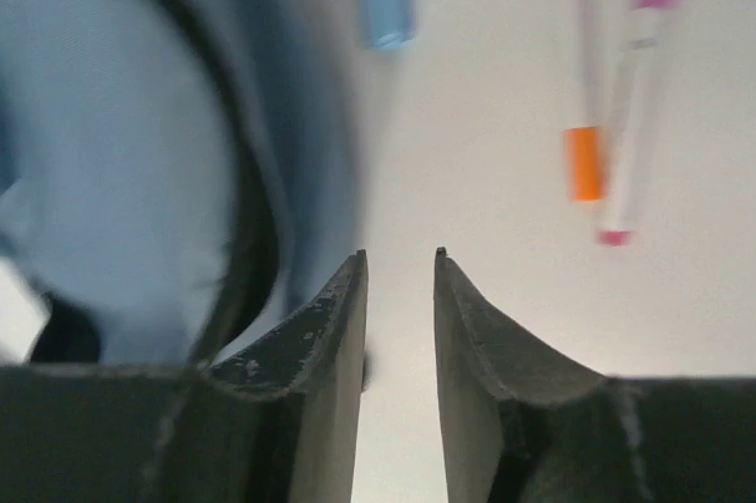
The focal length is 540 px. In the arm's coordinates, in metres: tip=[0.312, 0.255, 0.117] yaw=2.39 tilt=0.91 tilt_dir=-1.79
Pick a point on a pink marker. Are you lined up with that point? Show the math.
Pink marker: at (635, 105)
Spot straight below the gripper: (536, 213)
Offset right in the image ≈ 0.039 m
Offset up in the image ≈ 0.046 m
Image right, in the arm's axes = (cos(yaw), sin(yaw)) = (cos(2.39), sin(2.39)) = (-0.731, 0.683)
Image up, in the arm's axes = (-sin(yaw), cos(yaw)) = (-0.683, -0.731)
Move = offset right × image right + offset up × image up = 0.039 × (-0.731, 0.683) + 0.046 × (-0.683, -0.731) = (-0.060, -0.007) m
New position = tip + move = (0.312, 0.255) + (-0.060, -0.007) = (0.252, 0.248) m
Length of the move = √((-0.060)² + (-0.007)²) = 0.060 m
Lined up (within 0.02 m)? 0.060 ≥ 0.02, so no
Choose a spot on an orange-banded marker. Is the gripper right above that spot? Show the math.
Orange-banded marker: at (584, 161)
Spot straight below the gripper: (536, 213)
Offset right in the image ≈ 0.021 m
Offset up in the image ≈ 0.023 m
Image right, in the arm's axes = (cos(yaw), sin(yaw)) = (cos(2.39), sin(2.39)) = (-0.731, 0.683)
Image up, in the arm's axes = (-sin(yaw), cos(yaw)) = (-0.683, -0.731)
Move = offset right × image right + offset up × image up = 0.021 × (-0.731, 0.683) + 0.023 × (-0.683, -0.731) = (-0.031, -0.002) m
New position = tip + move = (0.312, 0.255) + (-0.031, -0.002) = (0.281, 0.253) m
Length of the move = √((-0.031)² + (-0.002)²) = 0.031 m
Lined up (within 0.02 m)? 0.031 ≥ 0.02, so no
